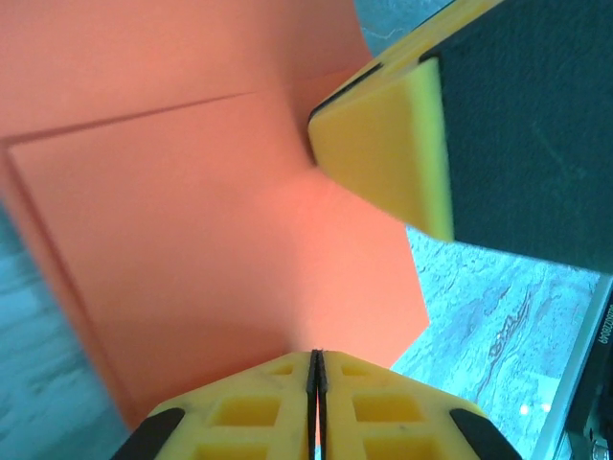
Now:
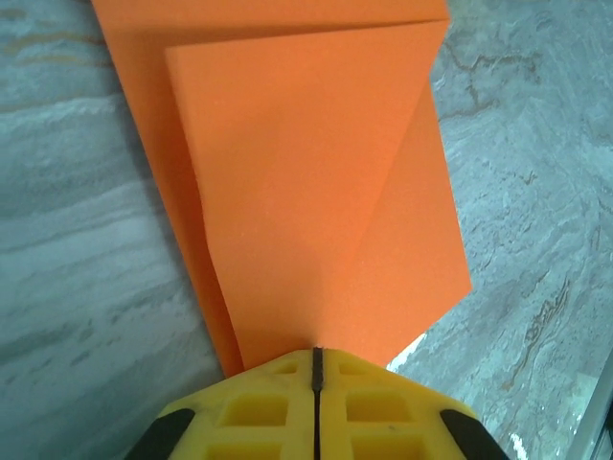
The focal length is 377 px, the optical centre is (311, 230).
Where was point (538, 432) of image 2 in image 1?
hidden
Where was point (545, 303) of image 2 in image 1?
[507, 318]
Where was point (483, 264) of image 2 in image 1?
[446, 287]
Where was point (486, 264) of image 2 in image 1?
[449, 287]
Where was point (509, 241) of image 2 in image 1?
[471, 260]
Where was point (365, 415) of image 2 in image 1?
on the gripper
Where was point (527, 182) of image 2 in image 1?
hidden
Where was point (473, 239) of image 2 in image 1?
[436, 262]
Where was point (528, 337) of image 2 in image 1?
[491, 354]
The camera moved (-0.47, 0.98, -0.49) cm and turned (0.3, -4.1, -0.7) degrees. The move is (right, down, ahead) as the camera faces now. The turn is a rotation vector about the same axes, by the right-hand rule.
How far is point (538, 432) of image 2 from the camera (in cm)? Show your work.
Match in image 1: hidden, so can't triangulate
Depth ~ 17.8 cm
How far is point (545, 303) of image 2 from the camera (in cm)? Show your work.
Match in image 1: (507, 318)
Lens distortion: small
Corrected for the turn = (507, 318) rotated by (-0.3, 4.1, 0.7) degrees = (542, 326)
Shift in y = 326 - 303 = 23 px
Pixels from centre = 326 - 230 = 96 px
Depth = (focal length * move down - pixels from centre * move ahead) / shift = (377 * 0.98 - 96 * (-0.49)) / 23 = (369.46 - (-47.04)) / 23 = 416.5 / 23 = 18.1 cm
